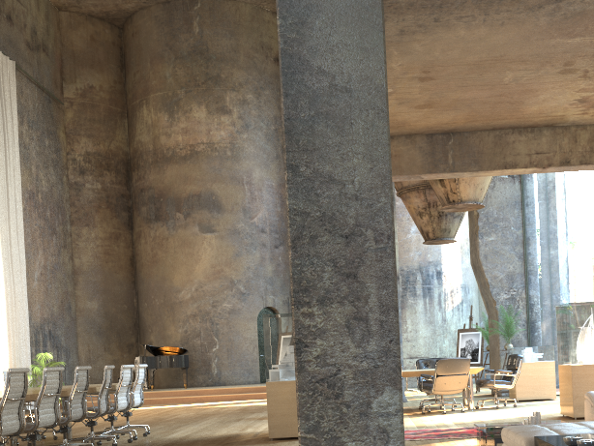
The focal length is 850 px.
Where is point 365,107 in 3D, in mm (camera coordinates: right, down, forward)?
(287, -470, 3678)

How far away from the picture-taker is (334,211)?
3.62m

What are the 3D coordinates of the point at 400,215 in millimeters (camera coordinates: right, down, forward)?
(2978, -209, 24868)

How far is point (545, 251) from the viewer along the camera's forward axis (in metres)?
45.0

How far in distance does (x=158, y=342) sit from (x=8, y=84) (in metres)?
8.16

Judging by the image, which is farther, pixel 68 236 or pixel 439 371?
pixel 68 236

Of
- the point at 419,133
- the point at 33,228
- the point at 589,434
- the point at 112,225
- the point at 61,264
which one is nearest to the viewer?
the point at 589,434

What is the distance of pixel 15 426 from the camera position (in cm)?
775

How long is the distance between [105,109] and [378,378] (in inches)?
973

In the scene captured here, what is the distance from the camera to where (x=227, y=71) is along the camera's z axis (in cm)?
2609

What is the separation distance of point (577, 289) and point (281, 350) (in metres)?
24.8

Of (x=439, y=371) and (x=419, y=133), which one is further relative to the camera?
(x=439, y=371)

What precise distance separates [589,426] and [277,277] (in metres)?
20.0

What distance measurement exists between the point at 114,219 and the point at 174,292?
3.23 meters

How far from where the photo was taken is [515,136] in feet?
37.3

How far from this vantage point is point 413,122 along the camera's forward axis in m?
10.9

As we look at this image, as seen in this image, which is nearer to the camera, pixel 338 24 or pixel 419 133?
pixel 338 24

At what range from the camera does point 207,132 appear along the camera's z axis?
25698 millimetres

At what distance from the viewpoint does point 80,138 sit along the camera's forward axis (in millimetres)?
26414

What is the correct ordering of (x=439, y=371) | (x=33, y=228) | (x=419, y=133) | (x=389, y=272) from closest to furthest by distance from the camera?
(x=389, y=272) < (x=419, y=133) < (x=439, y=371) < (x=33, y=228)

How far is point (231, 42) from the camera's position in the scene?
86.2 ft

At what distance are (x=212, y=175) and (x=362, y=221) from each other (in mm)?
22091

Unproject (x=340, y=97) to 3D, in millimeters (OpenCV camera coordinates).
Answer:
(183, -513, 3694)
